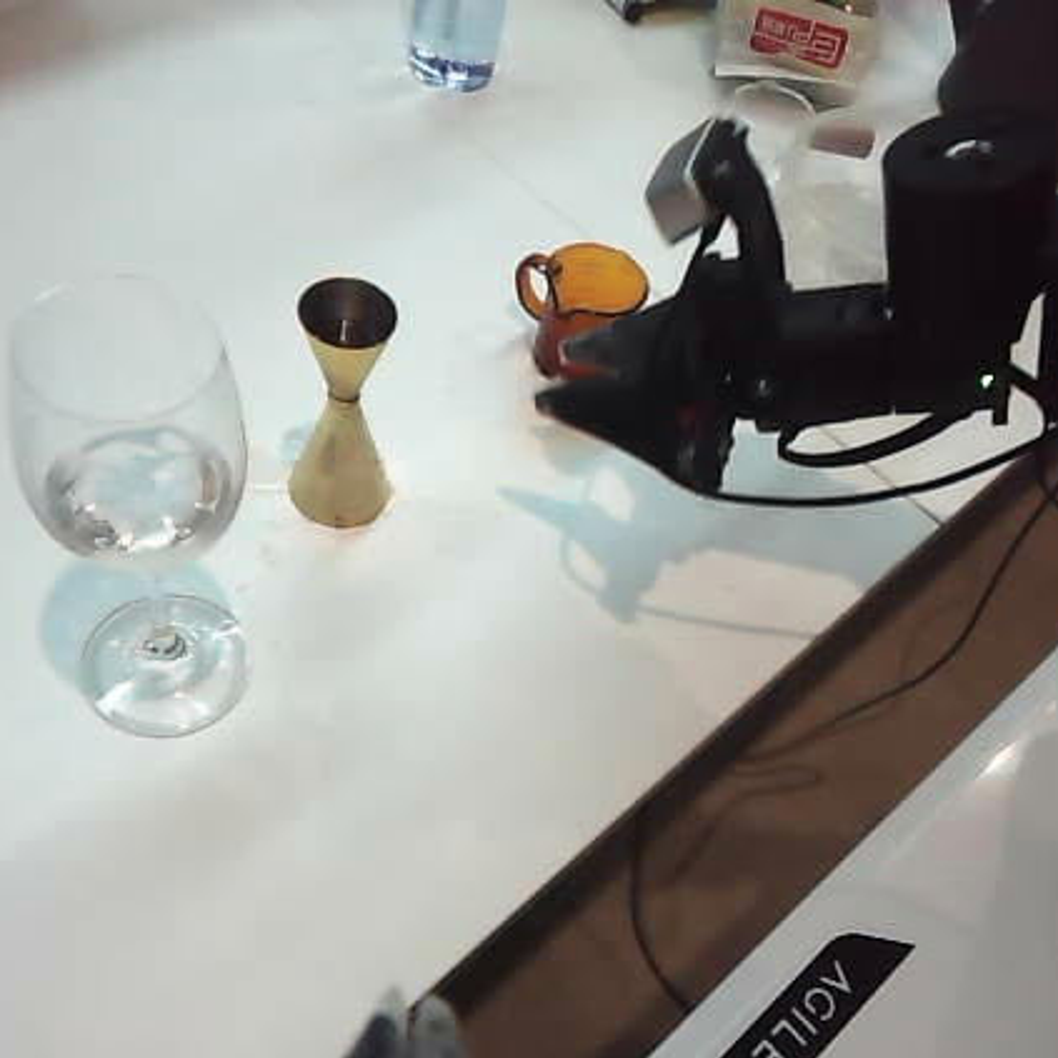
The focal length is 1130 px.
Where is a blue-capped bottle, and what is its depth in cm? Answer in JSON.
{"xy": [453, 38], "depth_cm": 77.9}
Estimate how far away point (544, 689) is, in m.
0.553
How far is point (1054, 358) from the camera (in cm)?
43.9
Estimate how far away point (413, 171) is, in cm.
74.9
